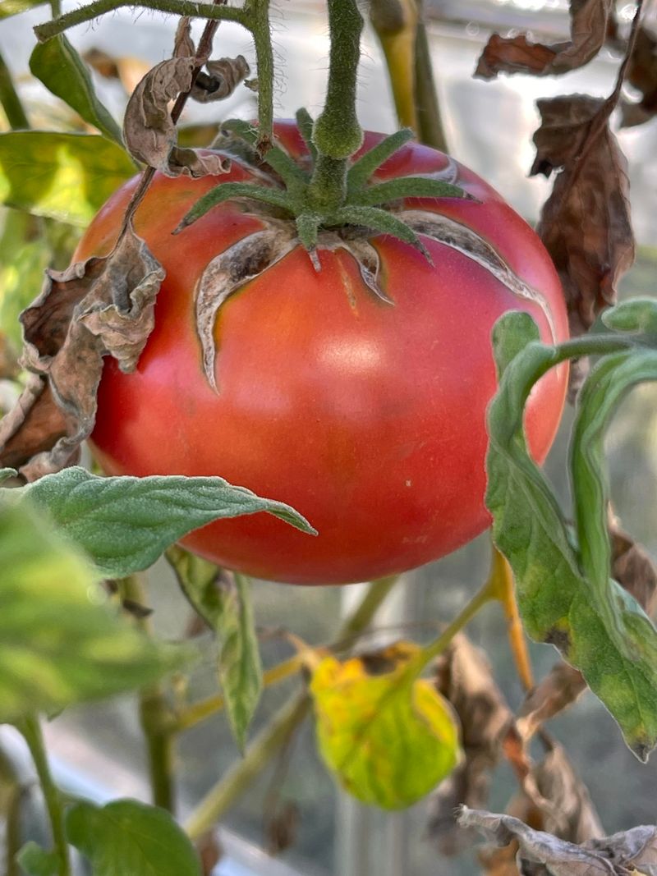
**Question:** Set the gripper width for the ripe red tomato: how wide is it?
A. 43 cm
B. 8 cm
C. 25 cm
D. 15 cm
**Answer:** B

**Question:** Give me the depth of the ripe red tomato.
A. 44 cm
B. 121 cm
C. 73 cm
D. 26 cm
**Answer:** D

**Question:** How far away from the viewer does the green calyx sit?
A. 3 cm
B. 13 cm
C. 28 cm
D. 6 cm
**Answer:** C

**Question:** What depth would a depth sensor at the camera report for the small green leaflet at (x=140, y=511)?
A. 22 cm
B. 42 cm
C. 150 cm
D. 79 cm
**Answer:** A

